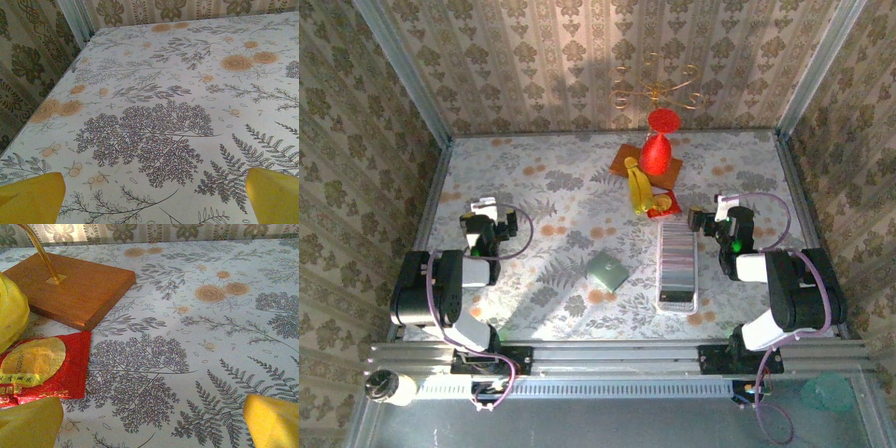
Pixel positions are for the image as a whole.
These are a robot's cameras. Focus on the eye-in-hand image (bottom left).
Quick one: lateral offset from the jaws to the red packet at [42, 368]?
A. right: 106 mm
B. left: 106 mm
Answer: B
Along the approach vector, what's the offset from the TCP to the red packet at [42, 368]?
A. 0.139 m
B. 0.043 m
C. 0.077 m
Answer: C
